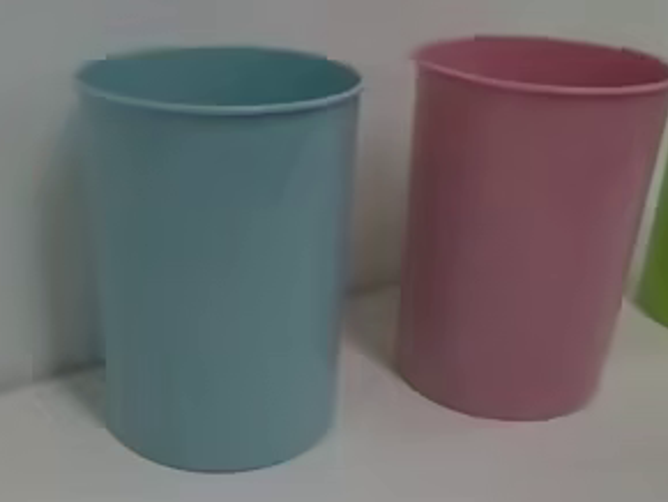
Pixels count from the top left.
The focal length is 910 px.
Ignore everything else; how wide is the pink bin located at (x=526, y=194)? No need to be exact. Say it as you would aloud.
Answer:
Six inches.
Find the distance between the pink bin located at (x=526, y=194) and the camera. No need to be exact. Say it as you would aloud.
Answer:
Twenty-one inches.
